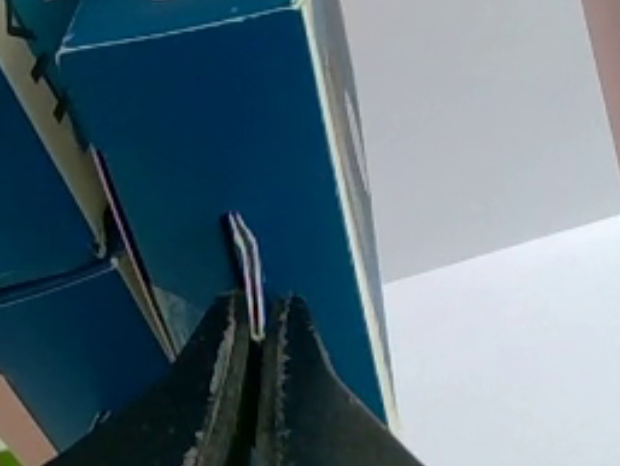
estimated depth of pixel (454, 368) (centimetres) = 83.5
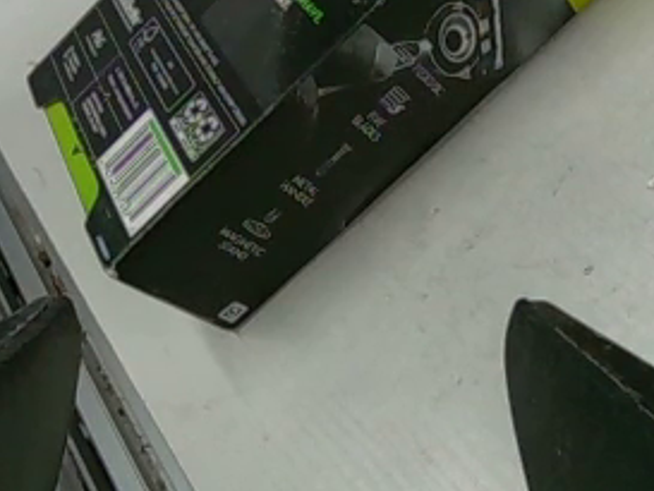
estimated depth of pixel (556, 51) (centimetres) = 25.9
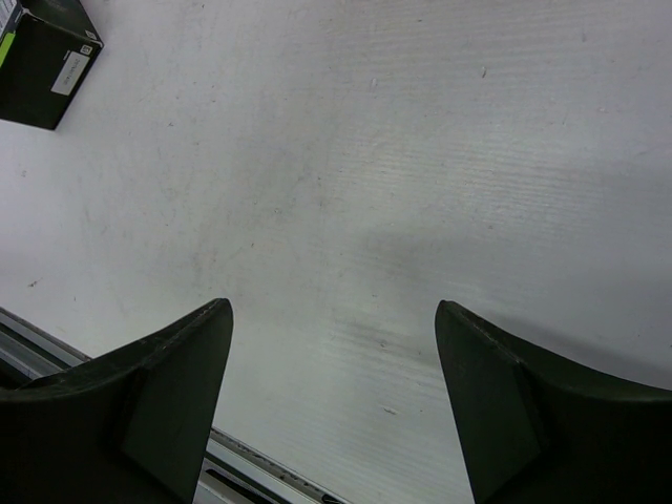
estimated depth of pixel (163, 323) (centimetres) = 28.7
